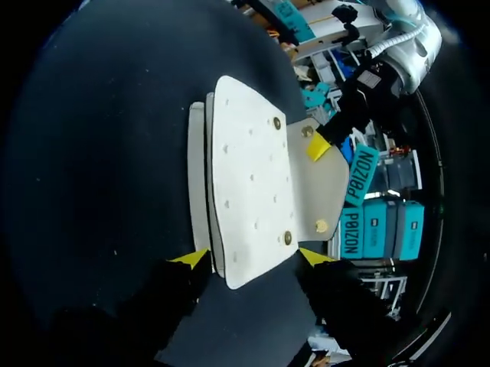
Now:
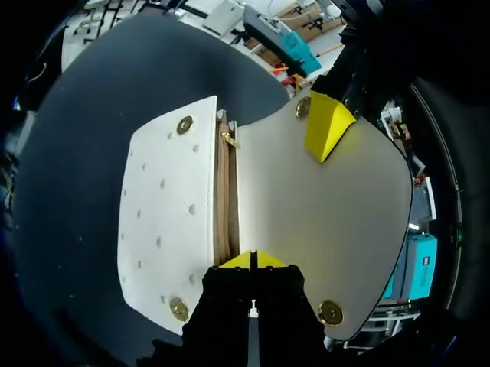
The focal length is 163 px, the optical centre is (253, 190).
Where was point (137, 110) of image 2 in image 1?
[165, 67]
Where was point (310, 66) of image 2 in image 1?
[304, 35]
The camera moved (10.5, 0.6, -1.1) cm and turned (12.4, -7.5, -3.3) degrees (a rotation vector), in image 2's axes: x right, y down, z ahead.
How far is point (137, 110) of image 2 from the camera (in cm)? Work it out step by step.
Match in image 1: (165, 67)
Lens distortion: too large to triangulate
Depth by eye ≈ 18.4 cm
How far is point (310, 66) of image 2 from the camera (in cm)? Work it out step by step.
Match in image 1: (304, 35)
Lens distortion: too large to triangulate
Depth by eye ≈ 97.8 cm
